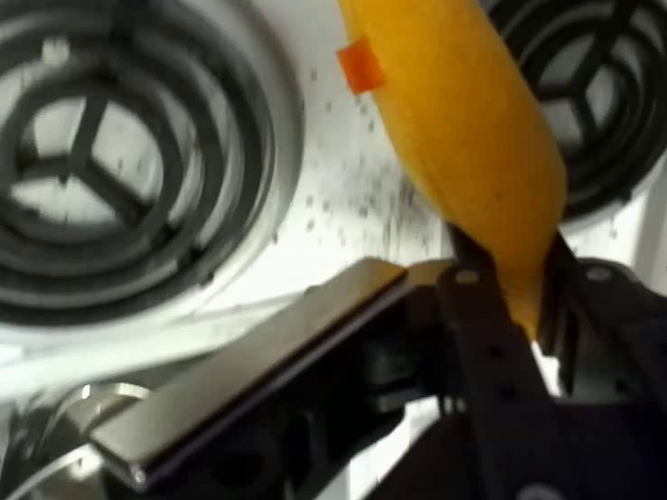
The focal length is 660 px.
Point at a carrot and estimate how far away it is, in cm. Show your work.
Location: (449, 75)
Endpoints: (387, 134), (510, 54)
Size in pixels = sqrt((510 - 387)^2 + (134 - 54)^2) = 147 px
True size ≈ 3.3 cm
Depth = focal length * true size / size in pixels = 660 * 3.3 / 147 = 14.8 cm
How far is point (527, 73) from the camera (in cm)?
24.6
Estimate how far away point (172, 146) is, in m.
0.204
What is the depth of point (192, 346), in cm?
25.4
